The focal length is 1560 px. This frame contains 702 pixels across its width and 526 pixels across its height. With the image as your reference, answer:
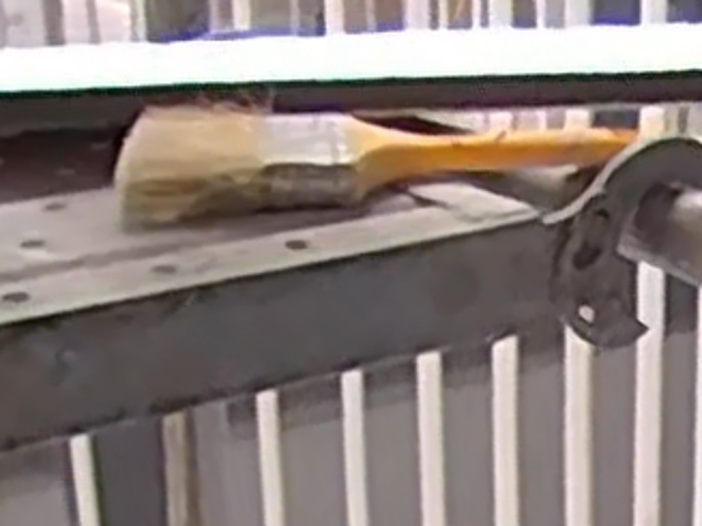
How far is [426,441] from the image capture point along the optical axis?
1.74 meters

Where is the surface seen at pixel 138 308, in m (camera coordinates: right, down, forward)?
(-0.068, 0.015, 0.513)

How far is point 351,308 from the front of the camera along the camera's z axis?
54.3cm

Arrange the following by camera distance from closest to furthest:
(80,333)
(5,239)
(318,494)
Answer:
(80,333) < (5,239) < (318,494)

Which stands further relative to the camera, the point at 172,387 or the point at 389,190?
the point at 389,190

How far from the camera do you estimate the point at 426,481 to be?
1747 millimetres

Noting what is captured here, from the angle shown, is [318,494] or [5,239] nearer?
[5,239]

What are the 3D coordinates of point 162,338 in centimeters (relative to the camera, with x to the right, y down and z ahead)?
(-6.1, 2.5, 51.8)

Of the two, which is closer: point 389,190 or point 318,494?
point 389,190

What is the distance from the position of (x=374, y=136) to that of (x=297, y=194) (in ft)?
0.16

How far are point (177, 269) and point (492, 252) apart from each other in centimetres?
11.6

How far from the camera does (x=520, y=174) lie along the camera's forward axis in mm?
658

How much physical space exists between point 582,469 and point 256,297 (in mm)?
1389

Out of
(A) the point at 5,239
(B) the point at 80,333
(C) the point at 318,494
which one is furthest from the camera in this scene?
(C) the point at 318,494

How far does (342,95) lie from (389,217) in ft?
0.30

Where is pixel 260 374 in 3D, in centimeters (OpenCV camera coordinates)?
(-3.0, 3.8, 53.9)

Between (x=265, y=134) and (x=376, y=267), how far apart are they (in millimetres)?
122

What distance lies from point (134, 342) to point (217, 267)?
45 mm

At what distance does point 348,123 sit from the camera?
2.130 ft

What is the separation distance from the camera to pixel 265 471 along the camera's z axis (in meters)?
1.56

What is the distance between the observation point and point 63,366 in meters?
0.50

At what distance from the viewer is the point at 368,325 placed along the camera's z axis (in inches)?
21.51

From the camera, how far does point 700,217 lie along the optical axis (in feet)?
1.92
